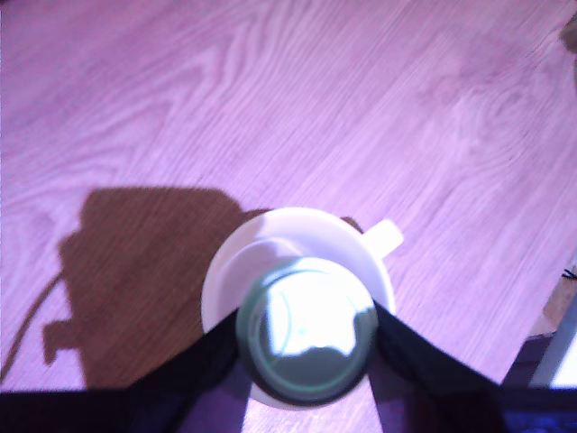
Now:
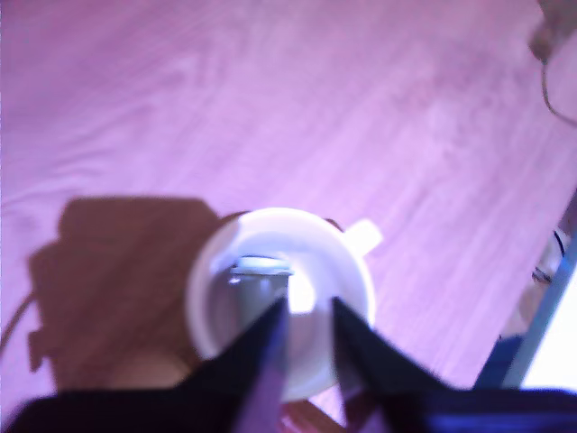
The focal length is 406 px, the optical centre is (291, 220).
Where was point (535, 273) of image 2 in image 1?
[565, 274]
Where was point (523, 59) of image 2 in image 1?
[554, 52]
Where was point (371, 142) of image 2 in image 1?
[393, 138]
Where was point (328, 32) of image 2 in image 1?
[349, 25]
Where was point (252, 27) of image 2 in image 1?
[271, 20]
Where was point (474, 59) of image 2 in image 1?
[502, 51]
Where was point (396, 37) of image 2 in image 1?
[420, 29]
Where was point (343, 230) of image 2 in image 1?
[363, 231]
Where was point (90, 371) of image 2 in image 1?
[106, 367]
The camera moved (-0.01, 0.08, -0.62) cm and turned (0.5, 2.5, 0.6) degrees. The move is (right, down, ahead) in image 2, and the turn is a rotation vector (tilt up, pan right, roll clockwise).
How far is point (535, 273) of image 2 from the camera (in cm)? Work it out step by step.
Match in image 1: (565, 274)
Lens distortion: small
Corrected for the turn = (565, 274) rotated by (-0.5, -2.5, -0.6) degrees = (541, 273)
Parallax in x = 541 − 535 = 6 px, too small to triangulate
Depth by eye ≈ 29.5 cm
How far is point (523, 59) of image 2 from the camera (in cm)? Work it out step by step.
Match in image 1: (554, 52)
Lens distortion: small
Corrected for the turn = (554, 52) rotated by (-0.5, -2.5, -0.6) degrees = (527, 58)
Parallax in x = 527 − 523 = 4 px, too small to triangulate
Depth by eye ≈ 35.3 cm
